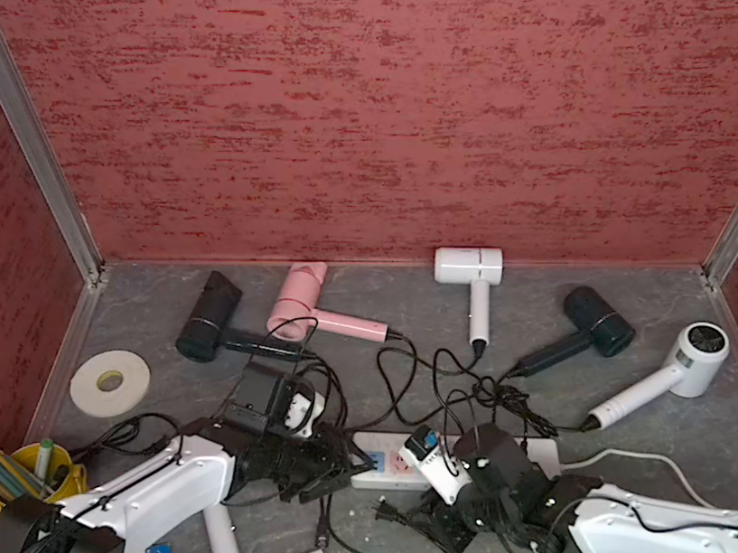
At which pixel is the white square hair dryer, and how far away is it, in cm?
(480, 267), 115.5 cm
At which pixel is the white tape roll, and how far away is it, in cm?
(109, 383), 105.8 cm
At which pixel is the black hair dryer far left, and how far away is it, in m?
(204, 334), 1.066 m
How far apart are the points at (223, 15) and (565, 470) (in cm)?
80.0
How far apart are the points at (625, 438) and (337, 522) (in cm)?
46.0
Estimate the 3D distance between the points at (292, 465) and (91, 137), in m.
0.66
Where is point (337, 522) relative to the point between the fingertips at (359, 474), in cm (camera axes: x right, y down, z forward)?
-3.3, 7.7, 4.6
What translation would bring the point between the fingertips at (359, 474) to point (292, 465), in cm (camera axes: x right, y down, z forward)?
-7.7, -3.4, -10.6
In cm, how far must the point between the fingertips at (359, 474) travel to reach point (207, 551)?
22.7
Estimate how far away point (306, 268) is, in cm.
117.2
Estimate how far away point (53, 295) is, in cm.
114.5
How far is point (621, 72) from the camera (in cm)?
96.1
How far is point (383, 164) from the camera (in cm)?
108.2
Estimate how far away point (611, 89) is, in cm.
97.5
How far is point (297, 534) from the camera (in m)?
0.90
